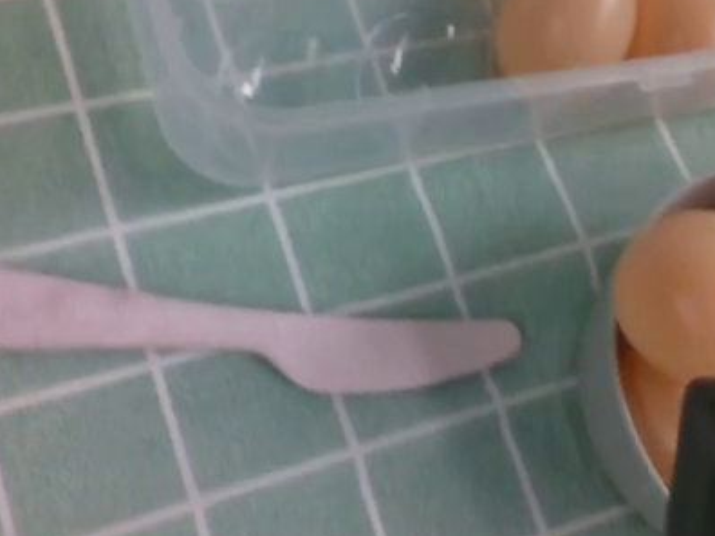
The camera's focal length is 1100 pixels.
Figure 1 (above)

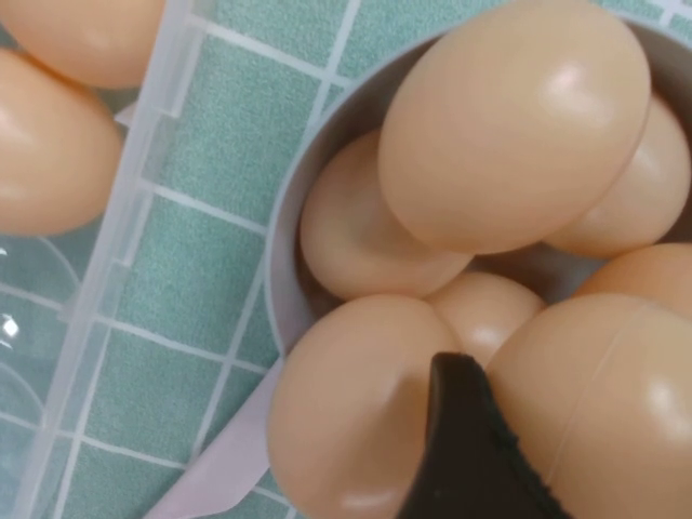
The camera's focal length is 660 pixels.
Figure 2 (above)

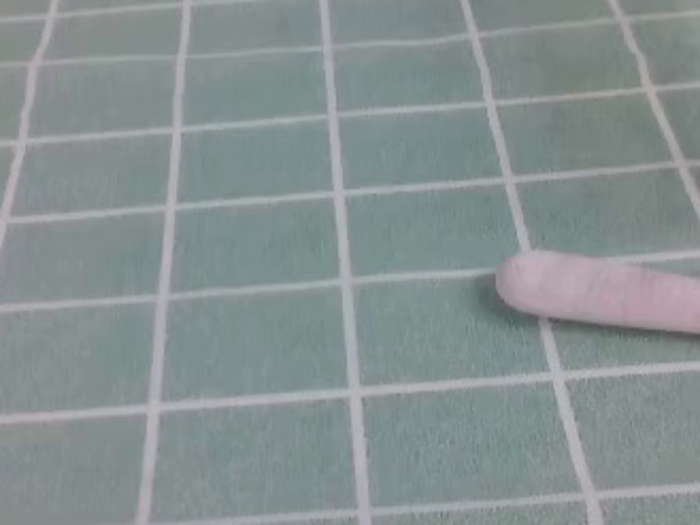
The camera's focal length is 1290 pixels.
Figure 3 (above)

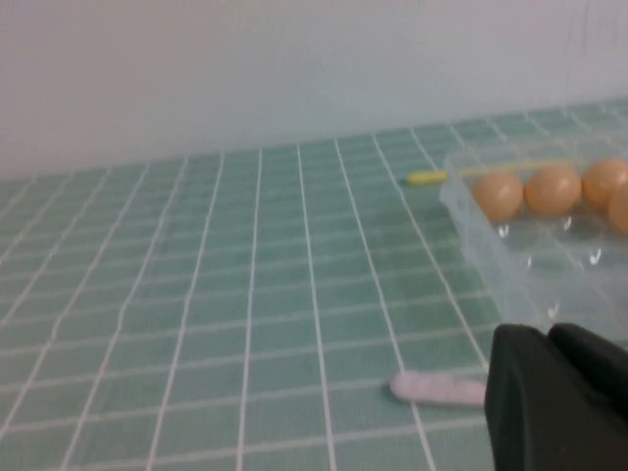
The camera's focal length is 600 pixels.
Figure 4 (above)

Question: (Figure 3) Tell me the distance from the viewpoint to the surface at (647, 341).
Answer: 29.4 centimetres

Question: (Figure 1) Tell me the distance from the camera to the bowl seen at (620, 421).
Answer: 29.2 centimetres

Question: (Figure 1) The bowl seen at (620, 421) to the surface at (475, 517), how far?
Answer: 4.8 centimetres

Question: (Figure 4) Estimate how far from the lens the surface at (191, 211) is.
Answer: 59.5 centimetres

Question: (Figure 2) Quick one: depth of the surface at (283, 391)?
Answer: 13.7 centimetres

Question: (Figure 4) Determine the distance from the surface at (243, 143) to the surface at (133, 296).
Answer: 33.0 centimetres

